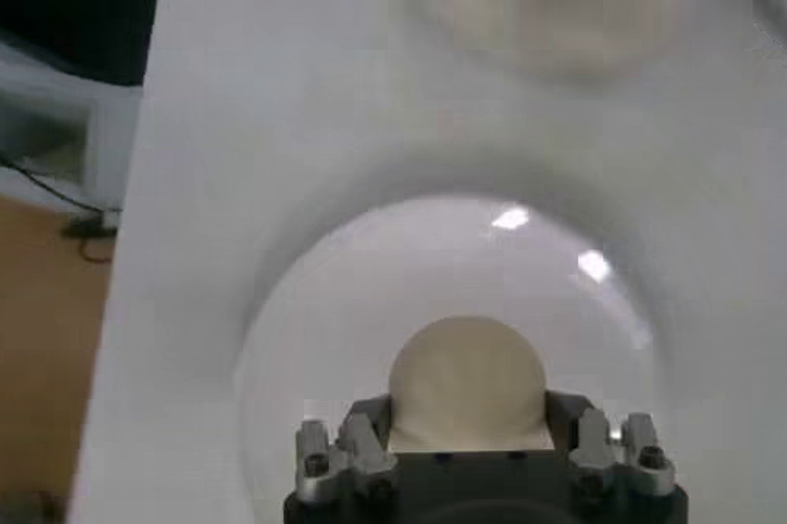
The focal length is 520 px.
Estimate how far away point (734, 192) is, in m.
0.42
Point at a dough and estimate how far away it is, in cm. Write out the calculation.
Position in the image: (469, 385)
Edge pixels: (390, 386), (544, 382)
Size in pixels = √((544 - 390)² + (386 - 382)²) = 154 px
Real size ≈ 7.1 cm
Depth = focal length × real size / size in pixels = 520 × 7.1 / 154 = 24.0 cm
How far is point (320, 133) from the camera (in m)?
0.38
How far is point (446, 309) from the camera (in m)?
0.39
